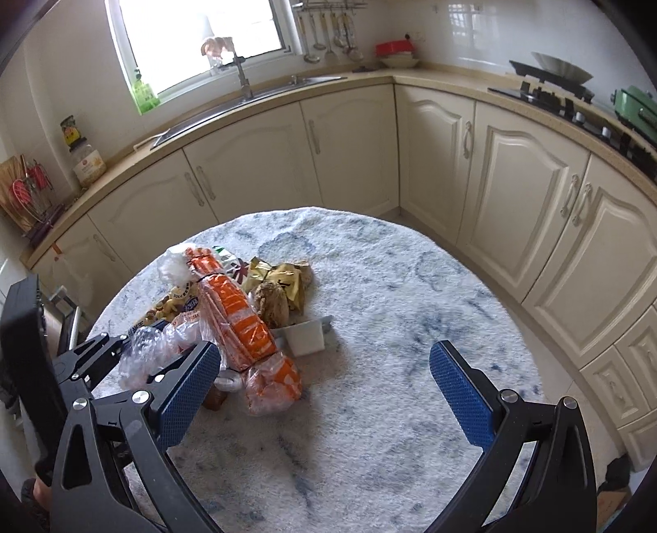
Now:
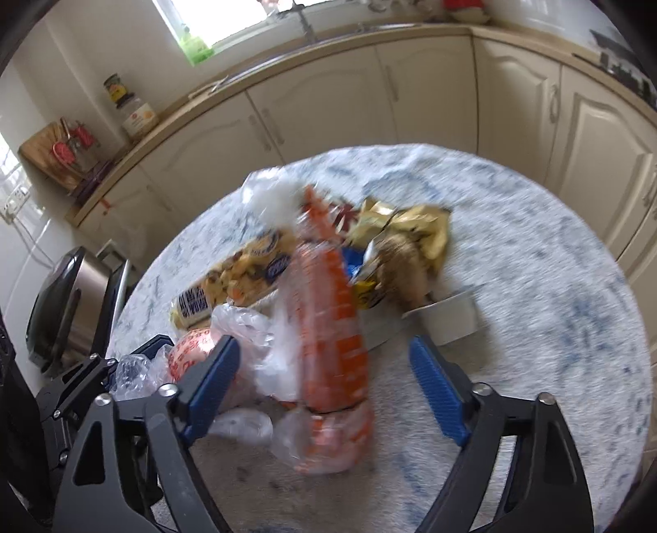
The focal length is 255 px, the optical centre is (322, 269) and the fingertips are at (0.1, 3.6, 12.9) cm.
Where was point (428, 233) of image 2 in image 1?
[288, 284]
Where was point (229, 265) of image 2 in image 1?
[160, 306]
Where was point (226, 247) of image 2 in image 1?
[161, 297]
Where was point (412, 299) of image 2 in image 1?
[281, 322]
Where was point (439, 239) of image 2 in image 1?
[295, 287]
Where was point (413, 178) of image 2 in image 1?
[297, 238]
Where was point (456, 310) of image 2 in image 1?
[309, 332]
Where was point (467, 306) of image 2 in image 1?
[319, 330]
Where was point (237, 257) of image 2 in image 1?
[165, 300]
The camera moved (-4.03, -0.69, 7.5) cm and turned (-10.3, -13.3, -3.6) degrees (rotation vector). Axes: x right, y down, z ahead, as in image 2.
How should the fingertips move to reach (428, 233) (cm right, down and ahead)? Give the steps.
Match in image 1: (288, 284)
Lens distortion: too large to triangulate
Estimated depth ≈ 14.1 cm
Right of the camera ≈ 6.3 cm
Down from the camera ≈ -2.1 cm
Offset = (right, down, depth) − fingertips = (6.3, -2.1, 14.1) − (0.1, 3.6, 12.9) = (6.2, -5.7, 1.2) cm
If I closed now, would that point be between the fingertips? no
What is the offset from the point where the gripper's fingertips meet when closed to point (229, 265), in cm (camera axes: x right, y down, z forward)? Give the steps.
Match in image 1: (160, 306)
Lens distortion: too large to triangulate
Estimated depth ≈ 16.1 cm
Right of the camera ≈ -6.2 cm
Down from the camera ≈ -0.3 cm
Offset = (right, down, depth) − fingertips = (-6.2, -0.3, 16.1) − (0.1, 3.6, 12.9) = (-6.3, -3.9, 3.2) cm
If I closed now, would that point be between the fingertips? no
